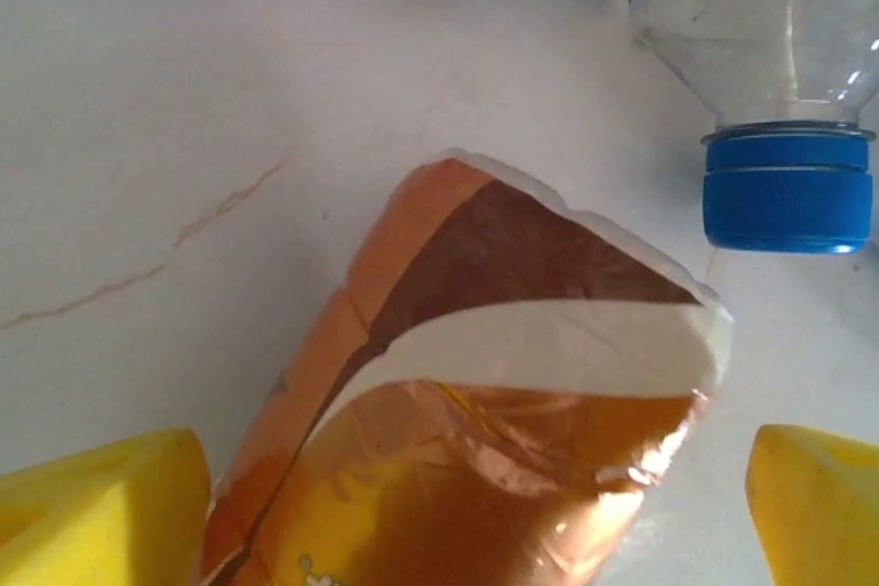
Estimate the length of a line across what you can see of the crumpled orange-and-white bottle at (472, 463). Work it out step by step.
Physical size ≈ 5.3 cm
Edges: (294, 356), (614, 549)
Apparent size = sqrt((614 - 294)^2 + (549 - 356)^2) = 374 px
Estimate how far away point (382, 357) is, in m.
0.084
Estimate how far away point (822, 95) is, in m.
0.121
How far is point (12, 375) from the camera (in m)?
0.117
